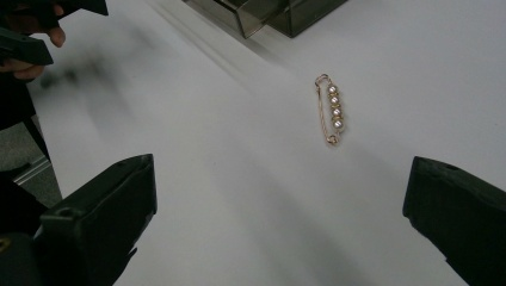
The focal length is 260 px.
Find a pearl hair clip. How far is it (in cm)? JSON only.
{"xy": [332, 138], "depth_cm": 21.8}
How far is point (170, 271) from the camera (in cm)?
19.2
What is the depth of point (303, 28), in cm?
29.6
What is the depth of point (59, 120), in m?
0.306
